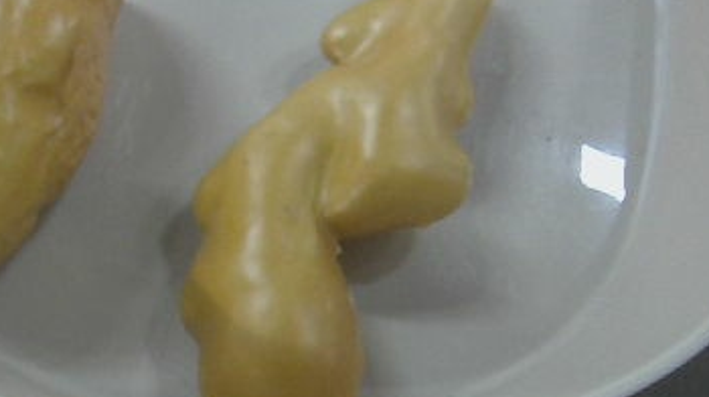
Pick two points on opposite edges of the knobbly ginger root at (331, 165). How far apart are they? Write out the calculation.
True span ~ 4.4 cm
Opposite edges: (256, 125), (433, 219)
Span in the image = sqrt((433 - 256)**2 + (219 - 125)**2) = 200 px
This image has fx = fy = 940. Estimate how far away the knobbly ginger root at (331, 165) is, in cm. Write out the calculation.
Distance = focal length * true span / span in the image = 940 * 4.4 / 200 = 20.7 cm
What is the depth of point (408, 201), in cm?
20.1
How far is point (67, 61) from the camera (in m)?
0.191
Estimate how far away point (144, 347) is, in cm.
22.6
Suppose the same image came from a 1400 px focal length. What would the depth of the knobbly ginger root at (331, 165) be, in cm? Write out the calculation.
Distance = focal length * true span / span in the image = 1400 * 4.4 / 200 = 30.8 cm
